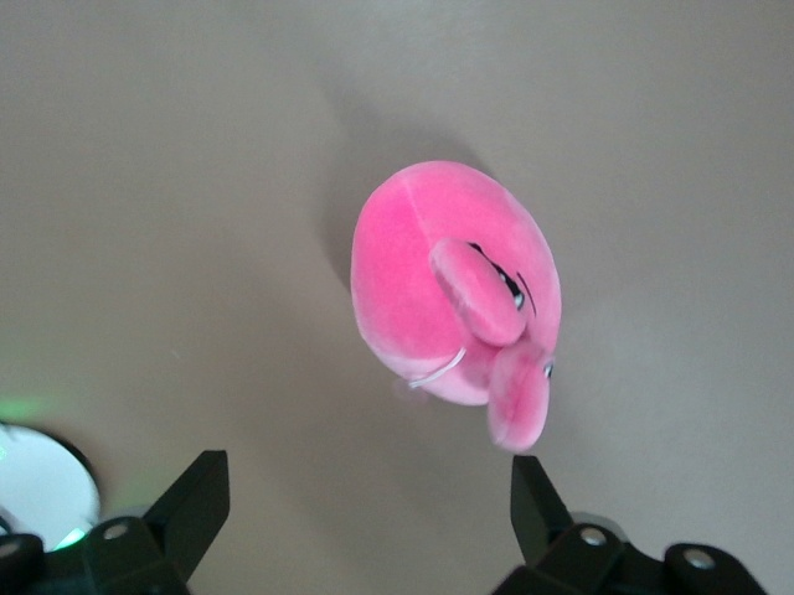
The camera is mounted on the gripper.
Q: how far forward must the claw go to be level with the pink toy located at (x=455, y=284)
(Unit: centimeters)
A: 7.9 centimeters
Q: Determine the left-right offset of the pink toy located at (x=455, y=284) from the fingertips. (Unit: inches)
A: right 1.5 inches
